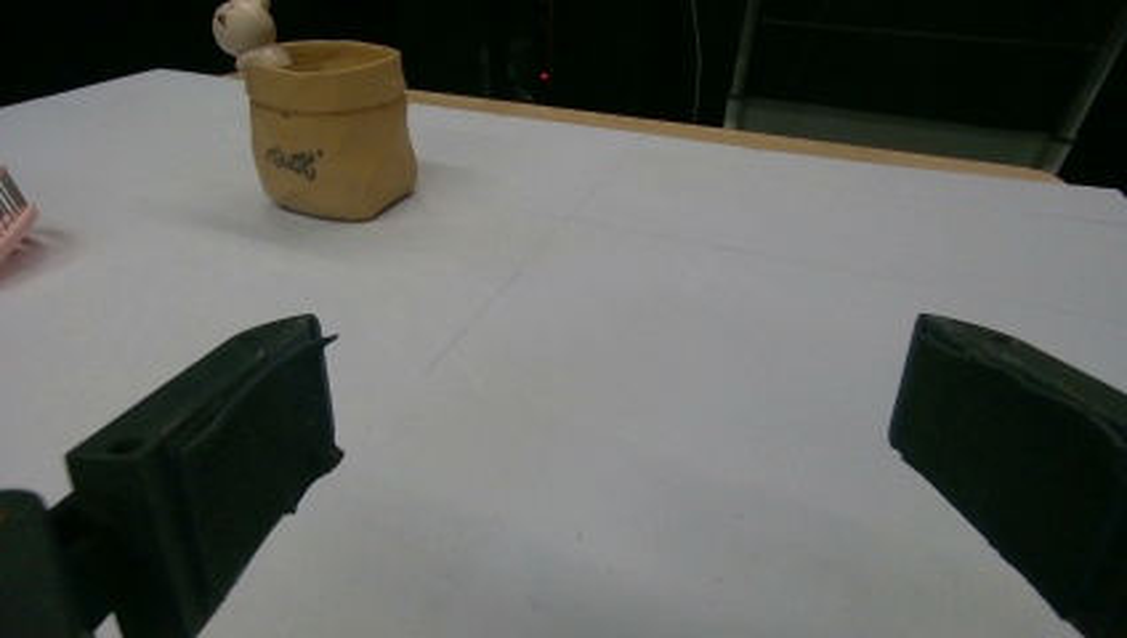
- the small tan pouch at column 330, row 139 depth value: 28.2 cm
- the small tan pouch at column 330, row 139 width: 7.6 cm
